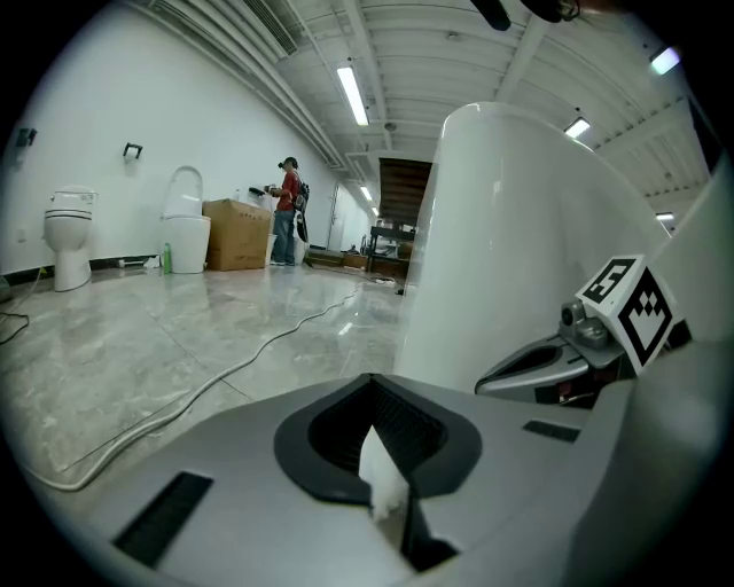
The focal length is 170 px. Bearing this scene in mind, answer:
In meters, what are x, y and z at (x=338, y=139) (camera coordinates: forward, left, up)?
(3.032, 0.629, 3.345)

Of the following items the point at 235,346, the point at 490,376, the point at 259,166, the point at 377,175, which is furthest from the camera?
the point at 377,175

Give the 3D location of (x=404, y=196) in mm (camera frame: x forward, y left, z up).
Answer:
(4286, -988, 2586)

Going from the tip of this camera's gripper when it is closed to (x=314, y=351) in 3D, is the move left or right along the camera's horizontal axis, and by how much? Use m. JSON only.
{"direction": "left", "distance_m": 0.158}

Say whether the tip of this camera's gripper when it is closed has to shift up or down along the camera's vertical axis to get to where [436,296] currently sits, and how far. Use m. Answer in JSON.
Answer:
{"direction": "up", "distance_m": 0.047}

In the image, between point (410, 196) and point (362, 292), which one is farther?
point (410, 196)

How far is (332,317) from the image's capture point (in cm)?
75.6

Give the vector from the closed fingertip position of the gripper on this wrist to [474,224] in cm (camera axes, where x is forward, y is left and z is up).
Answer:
(9.3, -13.5, 14.5)

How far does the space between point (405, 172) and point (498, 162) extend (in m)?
4.518

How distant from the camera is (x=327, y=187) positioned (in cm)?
404.2

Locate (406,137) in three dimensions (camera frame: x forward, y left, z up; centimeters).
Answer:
(271.5, -77.1, 308.6)

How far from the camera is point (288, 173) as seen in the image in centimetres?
198.8

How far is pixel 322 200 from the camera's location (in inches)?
157.59

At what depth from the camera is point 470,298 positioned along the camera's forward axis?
0.721 feet

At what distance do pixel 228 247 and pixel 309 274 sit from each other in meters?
0.855

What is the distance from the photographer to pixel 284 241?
2.247m

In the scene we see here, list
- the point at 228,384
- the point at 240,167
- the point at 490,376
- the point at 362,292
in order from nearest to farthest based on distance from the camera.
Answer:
the point at 490,376, the point at 228,384, the point at 362,292, the point at 240,167

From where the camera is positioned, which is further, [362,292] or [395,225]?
[395,225]

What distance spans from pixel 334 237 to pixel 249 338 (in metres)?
5.097

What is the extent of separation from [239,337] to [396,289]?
1576 mm

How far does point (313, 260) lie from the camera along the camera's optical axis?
3.439 meters

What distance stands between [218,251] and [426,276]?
1.744m

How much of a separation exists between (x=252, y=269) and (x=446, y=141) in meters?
1.877

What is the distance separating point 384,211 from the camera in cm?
479.3

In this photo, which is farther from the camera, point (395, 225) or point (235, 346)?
point (395, 225)

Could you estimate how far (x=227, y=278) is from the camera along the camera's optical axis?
3.536 feet

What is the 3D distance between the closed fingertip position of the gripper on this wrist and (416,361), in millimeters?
204
